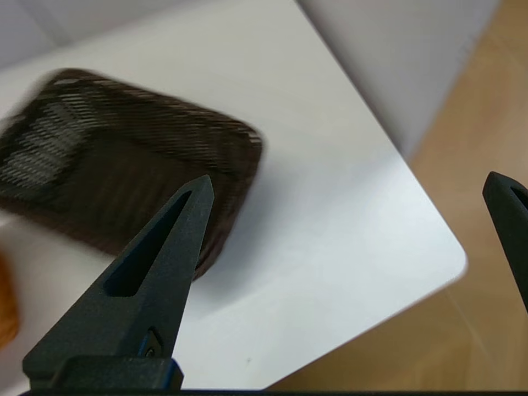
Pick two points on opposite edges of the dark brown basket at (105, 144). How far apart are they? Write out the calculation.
Physical size ≈ 18.9 cm
Opposite edges: (86, 242), (147, 91)
Apparent size = sqrt((147 - 86)^2 + (242 - 91)^2) = 163 px
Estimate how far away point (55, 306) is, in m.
0.428
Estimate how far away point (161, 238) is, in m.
0.096
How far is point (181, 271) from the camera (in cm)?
9.6
